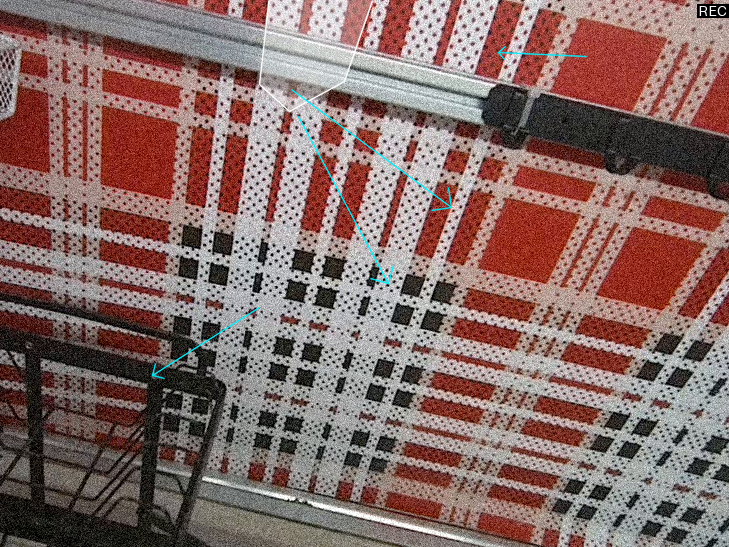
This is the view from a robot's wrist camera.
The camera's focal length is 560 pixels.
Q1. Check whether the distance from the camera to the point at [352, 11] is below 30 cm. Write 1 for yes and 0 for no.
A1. 0

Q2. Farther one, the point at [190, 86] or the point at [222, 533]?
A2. point at [222, 533]

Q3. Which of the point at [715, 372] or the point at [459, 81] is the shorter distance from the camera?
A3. point at [459, 81]

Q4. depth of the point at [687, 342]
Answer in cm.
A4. 60.9

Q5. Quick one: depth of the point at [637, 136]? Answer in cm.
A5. 45.8

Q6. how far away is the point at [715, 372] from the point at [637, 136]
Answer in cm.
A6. 29.1

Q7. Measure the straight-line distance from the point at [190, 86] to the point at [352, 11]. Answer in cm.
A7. 14.5

